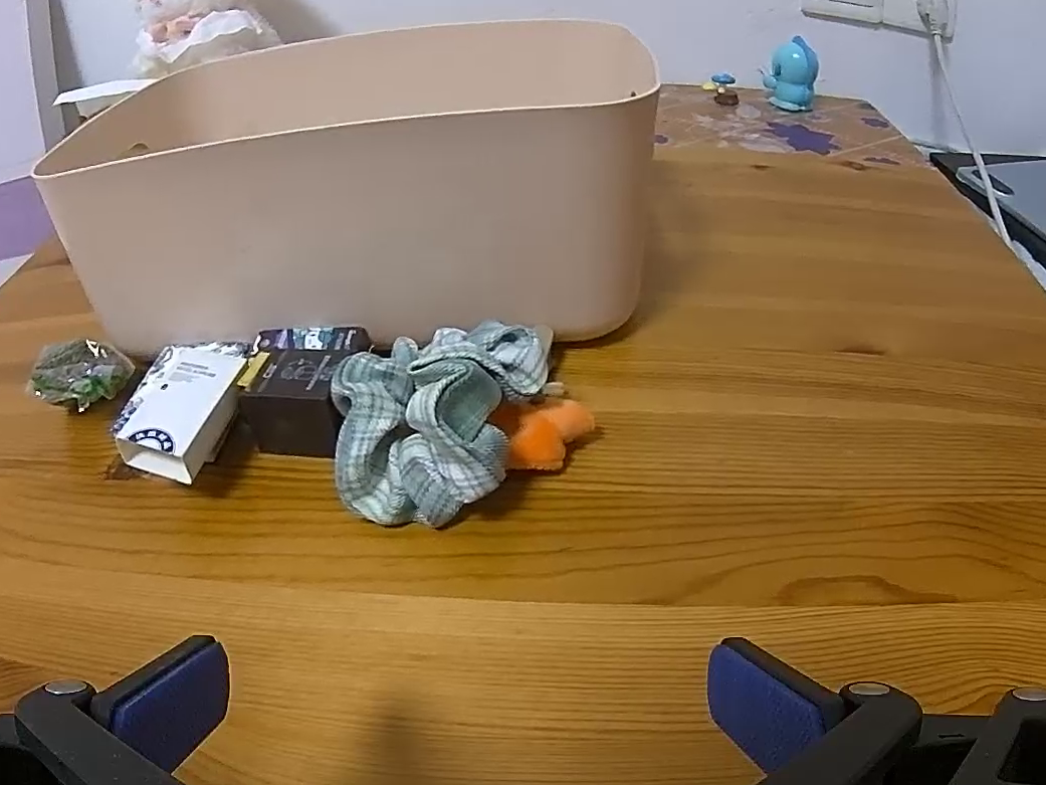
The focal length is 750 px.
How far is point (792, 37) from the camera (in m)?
0.603
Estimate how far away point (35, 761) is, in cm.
7.8
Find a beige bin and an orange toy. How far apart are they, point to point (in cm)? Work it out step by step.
Beige bin: pixel (452, 175), depth ≈ 26.8 cm
Orange toy: pixel (542, 433), depth ≈ 27.0 cm
Difference in the image plane ≈ 10.3 cm
Depth difference = 27.0 - 26.8 = 0.2 cm
Total distance = sqrt(difference in the image plane^2 + depth difference^2) = sqrt(10.3^2 + 0.2^2) = 10.3 cm
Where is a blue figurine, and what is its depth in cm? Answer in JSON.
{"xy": [793, 75], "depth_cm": 56.8}
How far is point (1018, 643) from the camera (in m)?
0.202
